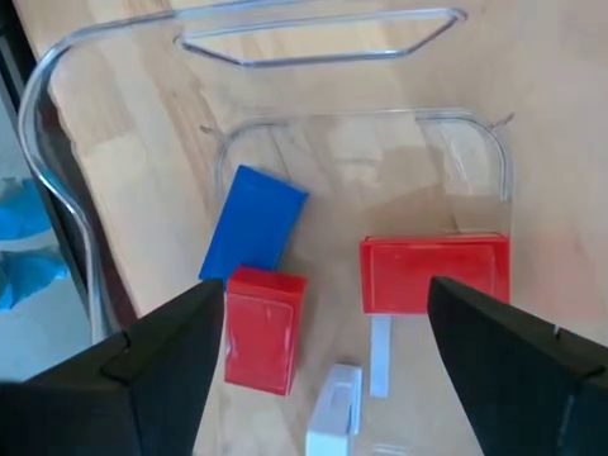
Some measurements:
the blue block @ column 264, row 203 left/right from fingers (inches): left 1
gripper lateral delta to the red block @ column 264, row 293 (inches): left 1
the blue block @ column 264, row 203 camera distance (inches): 8
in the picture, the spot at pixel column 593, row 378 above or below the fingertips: below
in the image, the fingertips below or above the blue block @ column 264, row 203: below
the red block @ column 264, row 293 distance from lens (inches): 7
